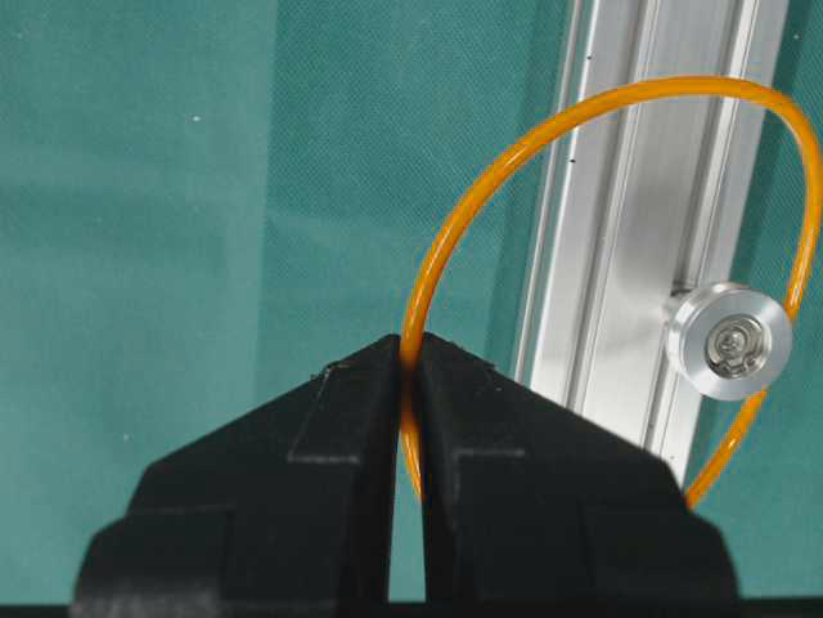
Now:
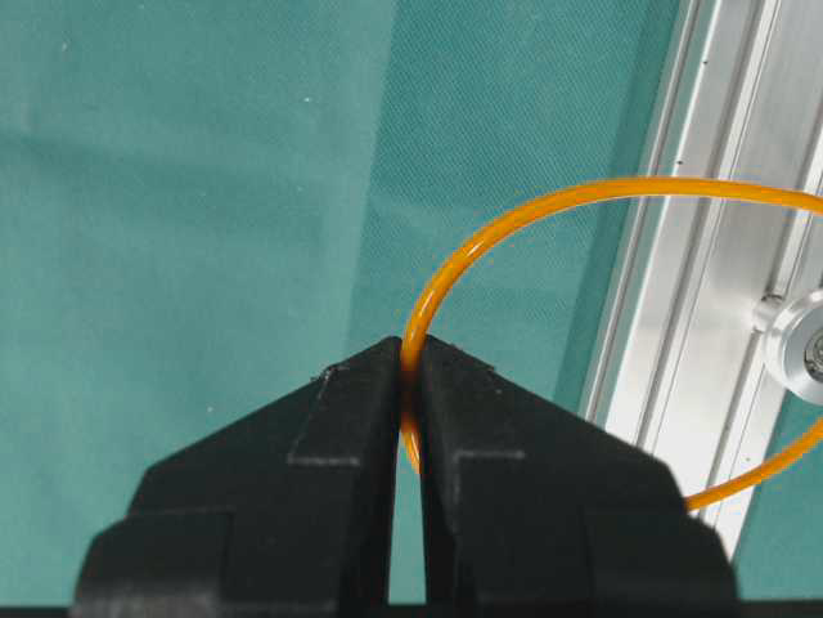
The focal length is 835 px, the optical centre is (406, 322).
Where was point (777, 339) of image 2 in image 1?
[677, 334]
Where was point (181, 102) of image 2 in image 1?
[69, 128]
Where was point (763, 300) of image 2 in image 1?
[672, 295]
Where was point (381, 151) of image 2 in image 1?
[276, 166]
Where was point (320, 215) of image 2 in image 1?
[220, 235]
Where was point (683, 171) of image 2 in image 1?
[578, 169]
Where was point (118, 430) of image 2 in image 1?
[33, 465]
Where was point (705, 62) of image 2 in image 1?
[589, 56]
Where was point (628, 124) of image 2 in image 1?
[526, 123]
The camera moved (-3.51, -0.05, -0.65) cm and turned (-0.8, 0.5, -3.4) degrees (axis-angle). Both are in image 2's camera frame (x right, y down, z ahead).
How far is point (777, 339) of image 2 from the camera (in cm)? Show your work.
Match in image 1: (677, 334)
Lens distortion: small
Without the rotation = (677, 334) rotated by (0.8, -0.5, 3.4) degrees = (668, 338)
Parallax in x = 668 - 777 = -109 px
Pixels from centre = 668 - 406 = 262 px
Depth = (focal length × move right - pixels from centre × move ahead) / parallax = (835 × (-3.51) - 262 × (-0.65)) / (-109) = (-2930.85 - (-170.3)) / (-109) = -2760.55 / (-109) = 25.3 cm
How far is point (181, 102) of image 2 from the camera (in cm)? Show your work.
Match in image 1: (69, 128)
Lens distortion: small
Without the rotation = (69, 128) rotated by (0.8, -0.5, 3.4) degrees = (72, 95)
Parallax in x = 72 - 181 = -109 px
Pixels from centre = 72 - 406 = -334 px
Depth = (focal length × move right - pixels from centre × move ahead) / parallax = (835 × (-3.51) - (-334) × (-0.65)) / (-109) = (-2930.85 - 217.1) / (-109) = -3147.95 / (-109) = 28.9 cm
